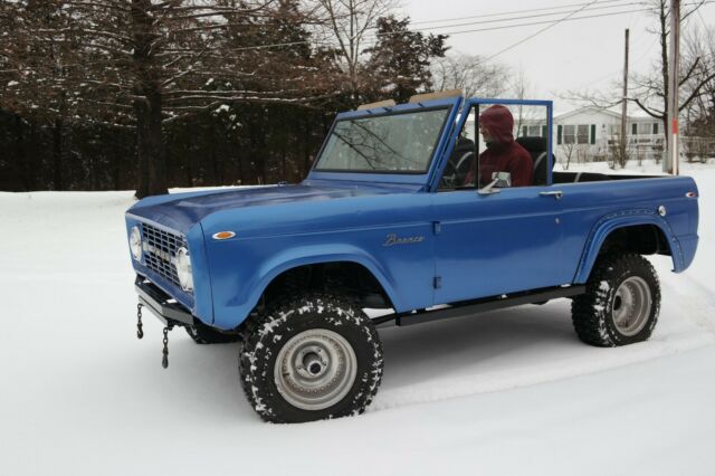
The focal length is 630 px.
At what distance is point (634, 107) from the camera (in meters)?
48.2

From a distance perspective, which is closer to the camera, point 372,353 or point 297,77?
point 372,353

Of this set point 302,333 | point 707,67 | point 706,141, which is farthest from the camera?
point 707,67

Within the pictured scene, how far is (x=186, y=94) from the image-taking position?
18172mm

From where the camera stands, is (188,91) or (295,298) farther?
(188,91)

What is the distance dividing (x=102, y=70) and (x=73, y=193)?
20.1ft

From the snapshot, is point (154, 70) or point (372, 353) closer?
point (372, 353)

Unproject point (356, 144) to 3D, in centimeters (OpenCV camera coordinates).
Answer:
(0, -74, 499)

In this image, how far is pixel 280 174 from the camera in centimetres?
3781

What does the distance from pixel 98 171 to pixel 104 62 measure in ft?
76.5

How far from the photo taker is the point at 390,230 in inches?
147

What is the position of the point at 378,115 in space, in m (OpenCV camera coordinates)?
(0.16, -0.95, 4.87)

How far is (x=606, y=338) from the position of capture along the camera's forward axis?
488cm

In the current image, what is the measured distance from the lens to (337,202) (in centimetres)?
364

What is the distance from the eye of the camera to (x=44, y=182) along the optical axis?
3338 cm

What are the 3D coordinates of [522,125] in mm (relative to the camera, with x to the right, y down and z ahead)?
(1333, -908, 5094)

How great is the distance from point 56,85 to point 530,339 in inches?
517

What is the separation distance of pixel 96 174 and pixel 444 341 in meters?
34.1

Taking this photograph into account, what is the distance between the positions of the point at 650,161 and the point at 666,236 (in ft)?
83.9

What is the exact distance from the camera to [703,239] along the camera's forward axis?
9.12m

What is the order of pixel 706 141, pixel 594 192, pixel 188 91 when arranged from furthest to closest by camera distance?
pixel 706 141 > pixel 188 91 > pixel 594 192

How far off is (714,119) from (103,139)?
1233 inches

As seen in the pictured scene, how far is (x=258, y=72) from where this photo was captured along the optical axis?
1593 cm
